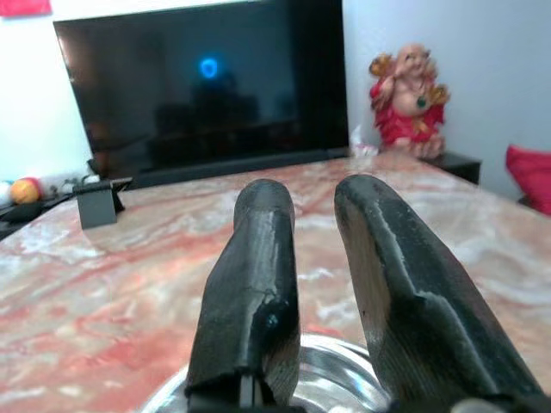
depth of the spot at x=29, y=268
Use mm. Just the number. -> 514
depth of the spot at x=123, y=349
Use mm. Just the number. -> 315
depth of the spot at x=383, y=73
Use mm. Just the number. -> 1411
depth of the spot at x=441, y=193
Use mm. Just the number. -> 583
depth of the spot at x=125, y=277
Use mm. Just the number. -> 446
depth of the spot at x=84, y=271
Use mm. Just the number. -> 478
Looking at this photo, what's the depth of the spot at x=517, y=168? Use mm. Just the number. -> 915
